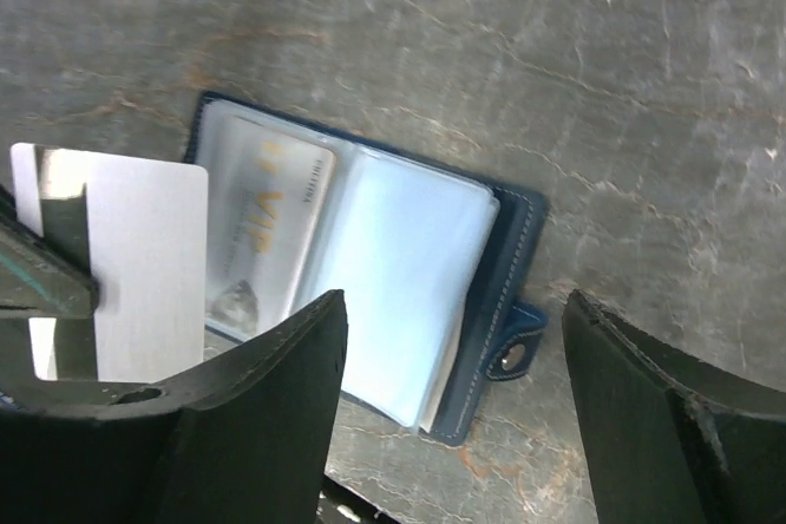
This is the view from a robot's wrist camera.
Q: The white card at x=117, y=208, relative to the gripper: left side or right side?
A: The answer is left.
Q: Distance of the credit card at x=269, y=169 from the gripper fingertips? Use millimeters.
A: Around 106 mm to the credit card at x=269, y=169.
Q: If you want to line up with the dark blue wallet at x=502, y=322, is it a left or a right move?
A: Pretty sure it's right.
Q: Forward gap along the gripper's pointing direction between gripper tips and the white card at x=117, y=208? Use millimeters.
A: 30 mm along the approach axis.
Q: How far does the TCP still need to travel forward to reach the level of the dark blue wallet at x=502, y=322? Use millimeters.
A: 15 mm.
